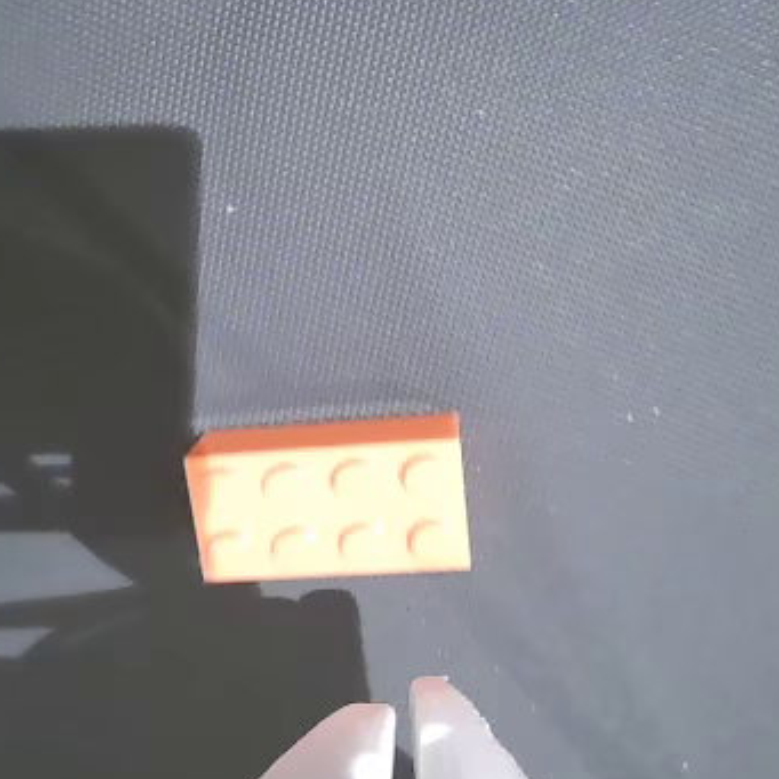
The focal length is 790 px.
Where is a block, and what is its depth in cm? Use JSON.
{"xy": [327, 501], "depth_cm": 8.5}
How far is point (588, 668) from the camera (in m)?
0.095
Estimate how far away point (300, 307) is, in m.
0.091
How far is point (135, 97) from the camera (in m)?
0.089
